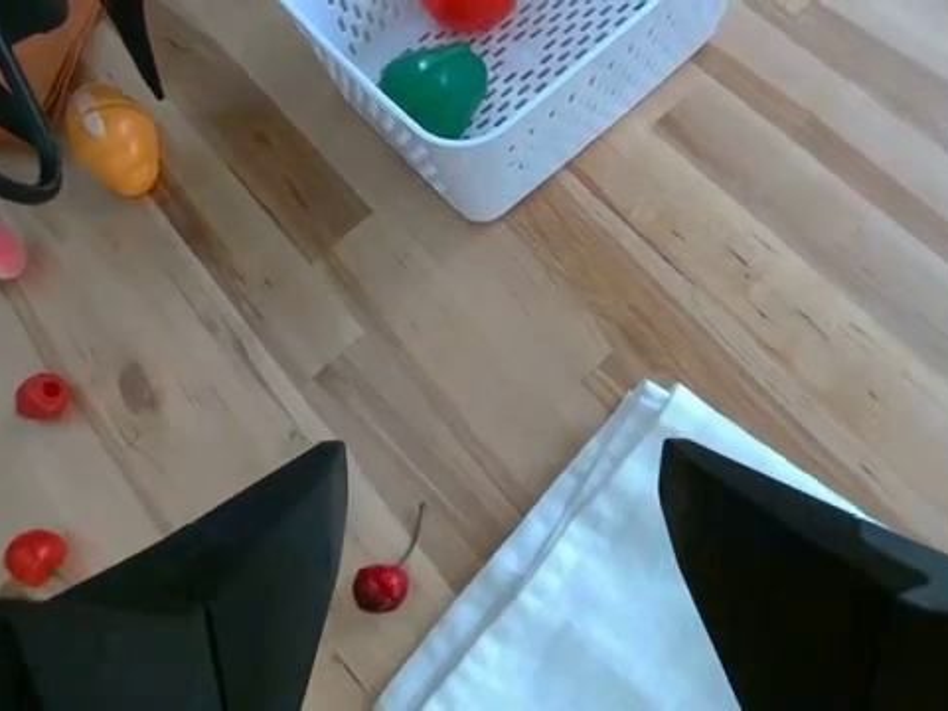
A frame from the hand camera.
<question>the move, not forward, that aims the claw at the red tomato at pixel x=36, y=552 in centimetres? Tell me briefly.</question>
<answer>It needs 20.3 cm to the left and 13.2 cm down.</answer>
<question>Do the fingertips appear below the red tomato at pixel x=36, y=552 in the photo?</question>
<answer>No.</answer>
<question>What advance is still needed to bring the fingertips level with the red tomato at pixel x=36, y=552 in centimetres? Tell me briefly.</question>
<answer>14.8 cm from the fingertips.</answer>
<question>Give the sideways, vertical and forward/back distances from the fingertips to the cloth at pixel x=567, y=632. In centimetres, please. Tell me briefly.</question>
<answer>Move the gripper 3.6 cm to the right, 13.8 cm down and 10.6 cm forward.</answer>
